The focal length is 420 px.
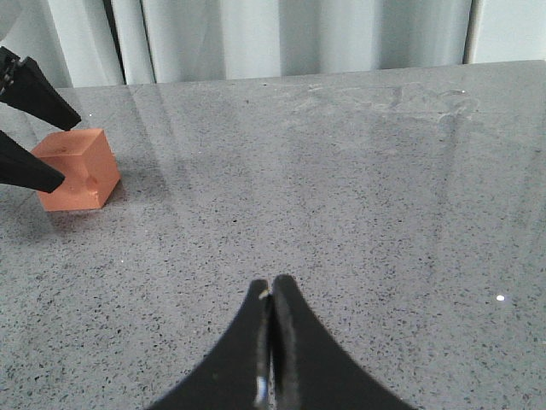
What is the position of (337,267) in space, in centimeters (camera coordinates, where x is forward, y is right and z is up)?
(32.6, 5.2, -5.6)

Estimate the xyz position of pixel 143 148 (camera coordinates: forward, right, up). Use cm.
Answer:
(53.6, -16.1, 6.0)

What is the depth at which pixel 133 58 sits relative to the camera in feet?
2.366

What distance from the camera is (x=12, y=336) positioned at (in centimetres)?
29.7

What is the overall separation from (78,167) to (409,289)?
31.1 cm

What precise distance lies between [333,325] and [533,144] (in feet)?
1.084

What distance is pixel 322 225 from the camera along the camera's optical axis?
0.372m

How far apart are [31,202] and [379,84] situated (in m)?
0.498

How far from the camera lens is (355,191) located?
41.2 centimetres

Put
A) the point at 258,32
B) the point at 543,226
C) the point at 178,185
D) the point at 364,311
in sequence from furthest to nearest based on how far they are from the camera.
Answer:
the point at 258,32 > the point at 178,185 > the point at 543,226 > the point at 364,311

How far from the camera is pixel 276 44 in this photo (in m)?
0.698

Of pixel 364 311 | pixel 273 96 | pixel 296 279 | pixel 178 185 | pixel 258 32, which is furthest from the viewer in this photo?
pixel 258 32

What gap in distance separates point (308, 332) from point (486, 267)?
0.911 feet

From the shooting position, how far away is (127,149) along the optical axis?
0.537m

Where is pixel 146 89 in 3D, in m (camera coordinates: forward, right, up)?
(0.721, -0.211, 0.181)

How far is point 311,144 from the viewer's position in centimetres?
50.4

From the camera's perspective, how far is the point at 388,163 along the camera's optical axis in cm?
45.2

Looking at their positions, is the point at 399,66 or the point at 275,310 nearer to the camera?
the point at 275,310

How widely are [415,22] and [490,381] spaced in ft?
1.927

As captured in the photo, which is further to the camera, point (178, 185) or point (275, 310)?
point (178, 185)

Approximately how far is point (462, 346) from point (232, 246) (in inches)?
7.34

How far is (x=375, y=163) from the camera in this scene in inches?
17.88

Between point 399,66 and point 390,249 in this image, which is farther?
point 399,66
